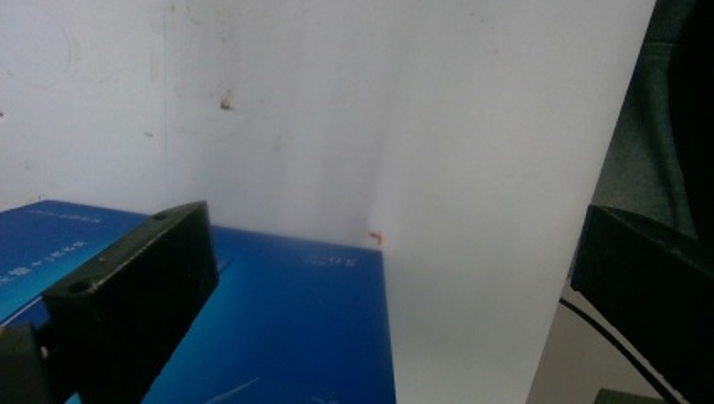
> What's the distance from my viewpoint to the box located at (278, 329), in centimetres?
16.2 cm.
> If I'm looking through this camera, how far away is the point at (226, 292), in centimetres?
18.4 cm.
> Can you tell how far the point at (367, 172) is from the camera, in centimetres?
25.0 cm.
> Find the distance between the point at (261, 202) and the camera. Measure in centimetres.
25.7 cm.
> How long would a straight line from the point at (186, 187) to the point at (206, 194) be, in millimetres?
15 mm.
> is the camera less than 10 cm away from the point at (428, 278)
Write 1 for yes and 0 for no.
0
